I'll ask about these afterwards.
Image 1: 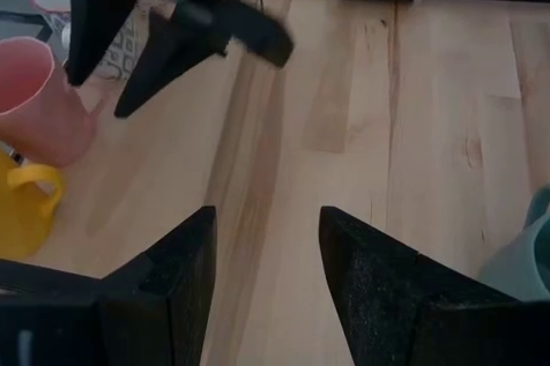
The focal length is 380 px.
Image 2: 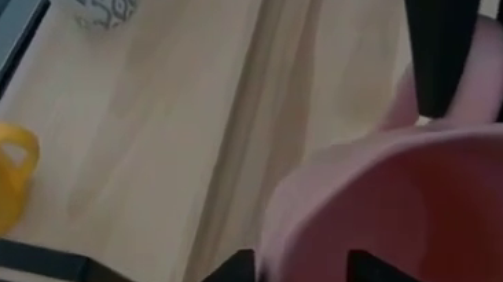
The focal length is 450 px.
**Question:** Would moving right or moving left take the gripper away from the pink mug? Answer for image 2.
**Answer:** Left

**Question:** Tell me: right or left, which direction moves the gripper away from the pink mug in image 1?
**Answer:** Right

